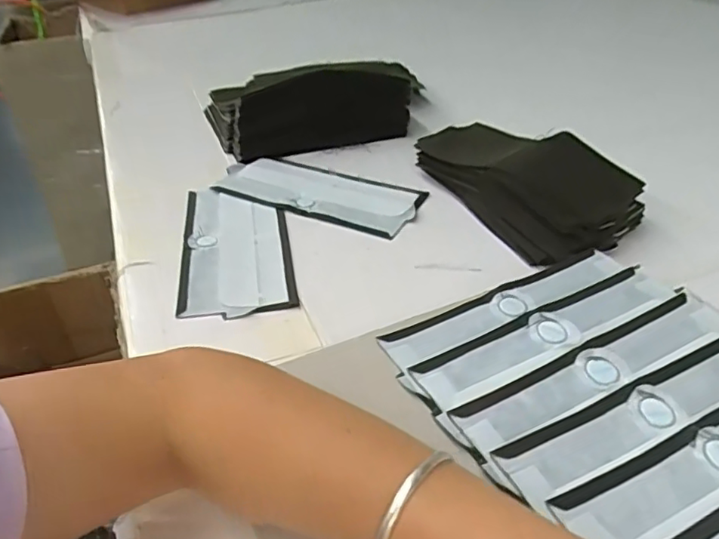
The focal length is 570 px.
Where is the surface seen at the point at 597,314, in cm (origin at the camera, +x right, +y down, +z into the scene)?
(18.3, 3.5, 45.2)

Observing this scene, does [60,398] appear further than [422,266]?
No

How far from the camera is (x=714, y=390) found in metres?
0.39

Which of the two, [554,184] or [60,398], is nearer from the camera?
[60,398]

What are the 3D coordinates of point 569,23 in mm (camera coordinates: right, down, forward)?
(597, -703, 1671)

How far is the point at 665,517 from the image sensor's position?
1.068ft

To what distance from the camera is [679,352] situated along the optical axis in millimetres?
419

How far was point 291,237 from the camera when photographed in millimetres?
583

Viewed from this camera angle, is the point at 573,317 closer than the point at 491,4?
Yes

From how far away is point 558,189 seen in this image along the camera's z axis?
22.51 inches

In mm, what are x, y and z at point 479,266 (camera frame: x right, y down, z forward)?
(116, -3, 560)

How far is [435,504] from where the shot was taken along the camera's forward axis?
243 millimetres

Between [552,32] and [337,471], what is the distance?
5.667 ft

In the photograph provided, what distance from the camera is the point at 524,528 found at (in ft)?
0.79

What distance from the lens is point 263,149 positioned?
0.73 meters

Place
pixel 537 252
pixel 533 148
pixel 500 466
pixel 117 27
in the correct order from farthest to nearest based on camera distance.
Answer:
pixel 117 27
pixel 533 148
pixel 537 252
pixel 500 466

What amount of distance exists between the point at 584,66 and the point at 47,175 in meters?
1.59

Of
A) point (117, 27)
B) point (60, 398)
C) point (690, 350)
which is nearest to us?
point (60, 398)

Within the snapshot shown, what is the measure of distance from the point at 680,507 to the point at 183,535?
278 mm

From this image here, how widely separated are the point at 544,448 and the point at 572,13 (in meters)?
1.61

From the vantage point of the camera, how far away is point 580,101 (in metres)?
1.92

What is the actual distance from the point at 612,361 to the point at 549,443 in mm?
88

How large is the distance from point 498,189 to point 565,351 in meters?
0.23
